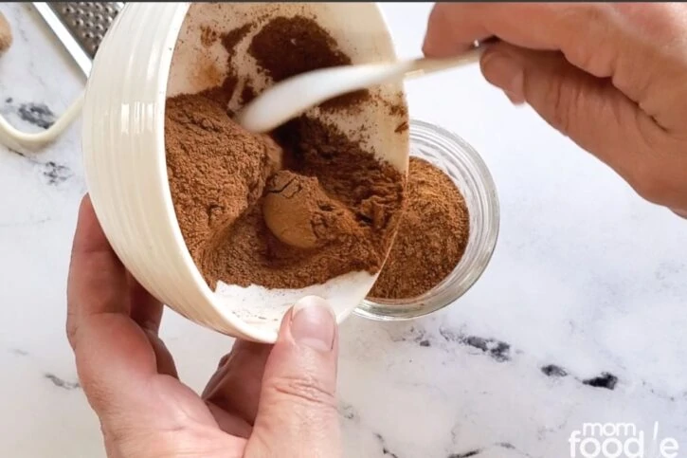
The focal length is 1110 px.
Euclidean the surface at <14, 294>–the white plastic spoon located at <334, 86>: 176 mm
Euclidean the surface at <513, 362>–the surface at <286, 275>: 125 mm
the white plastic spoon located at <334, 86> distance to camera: 389 mm
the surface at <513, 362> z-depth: 475 mm
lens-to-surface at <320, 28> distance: 400 mm
